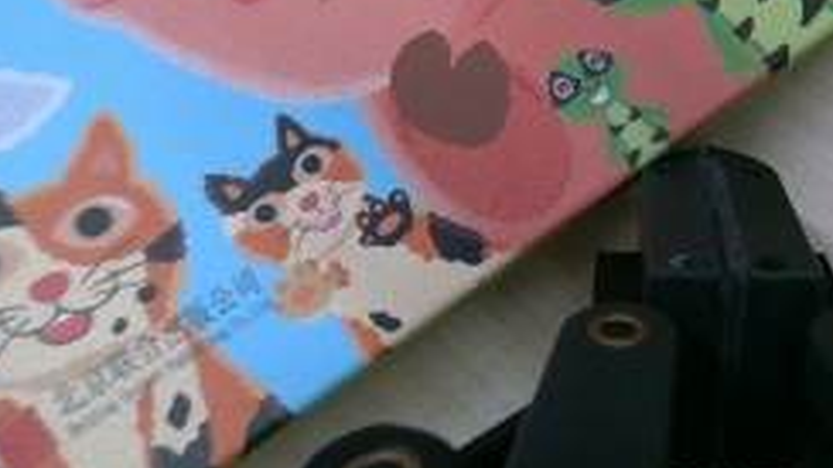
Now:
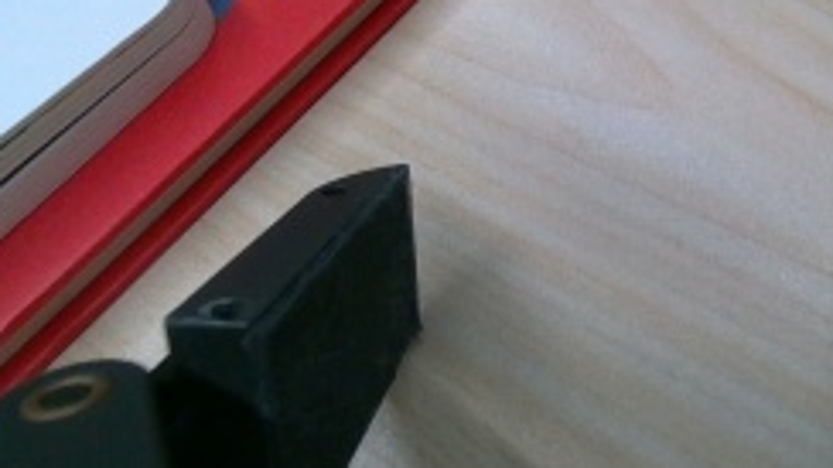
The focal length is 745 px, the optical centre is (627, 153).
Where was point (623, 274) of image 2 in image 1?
out of view
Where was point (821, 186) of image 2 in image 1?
out of view
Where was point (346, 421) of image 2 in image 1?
on the gripper
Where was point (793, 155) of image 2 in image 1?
out of view
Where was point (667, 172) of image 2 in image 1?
out of view
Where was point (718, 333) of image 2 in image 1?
out of view
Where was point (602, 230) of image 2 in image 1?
out of view
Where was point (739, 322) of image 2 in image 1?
out of view
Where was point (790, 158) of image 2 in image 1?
out of view
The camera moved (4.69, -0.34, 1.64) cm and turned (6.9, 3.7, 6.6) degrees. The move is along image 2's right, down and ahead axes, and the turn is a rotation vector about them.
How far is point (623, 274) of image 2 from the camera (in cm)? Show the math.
Same point in image 1: out of view, so can't triangulate
Depth ≈ 10.5 cm
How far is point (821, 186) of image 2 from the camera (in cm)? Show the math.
Same point in image 1: out of view, so can't triangulate
Depth ≈ 11.2 cm
